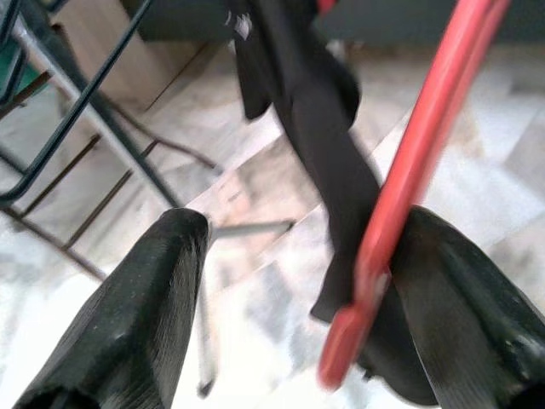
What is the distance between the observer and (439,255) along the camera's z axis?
0.07 m

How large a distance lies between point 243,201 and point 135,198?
15.56 inches

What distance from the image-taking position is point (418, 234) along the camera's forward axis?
3.11 inches

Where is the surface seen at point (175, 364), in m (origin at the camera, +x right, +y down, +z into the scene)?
(-0.020, 0.031, 0.067)

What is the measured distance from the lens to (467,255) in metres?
0.07

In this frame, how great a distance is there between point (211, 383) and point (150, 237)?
0.79 meters

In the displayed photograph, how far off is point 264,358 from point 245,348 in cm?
5.0

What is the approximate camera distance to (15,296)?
1.03 meters

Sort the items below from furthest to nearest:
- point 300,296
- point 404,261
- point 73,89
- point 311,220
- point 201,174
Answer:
point 201,174
point 311,220
point 300,296
point 73,89
point 404,261

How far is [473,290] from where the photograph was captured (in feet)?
0.21

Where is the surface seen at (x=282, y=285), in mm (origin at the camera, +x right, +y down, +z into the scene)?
(13, 197, 855)

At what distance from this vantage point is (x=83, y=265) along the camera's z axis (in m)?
0.89

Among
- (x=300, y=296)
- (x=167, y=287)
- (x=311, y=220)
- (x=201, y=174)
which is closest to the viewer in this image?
(x=167, y=287)

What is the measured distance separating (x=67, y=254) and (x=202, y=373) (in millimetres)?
476

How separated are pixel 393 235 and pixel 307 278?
0.79 metres

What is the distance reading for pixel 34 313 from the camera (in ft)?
3.21

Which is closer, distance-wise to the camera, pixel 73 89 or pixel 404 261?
pixel 404 261

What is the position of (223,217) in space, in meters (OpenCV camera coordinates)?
(-0.156, 0.037, 1.014)

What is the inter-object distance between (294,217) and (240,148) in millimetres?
352

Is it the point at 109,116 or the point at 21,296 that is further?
the point at 21,296

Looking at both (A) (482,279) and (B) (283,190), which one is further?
(B) (283,190)

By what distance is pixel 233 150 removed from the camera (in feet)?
3.85

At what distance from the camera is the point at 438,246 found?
7.4 centimetres
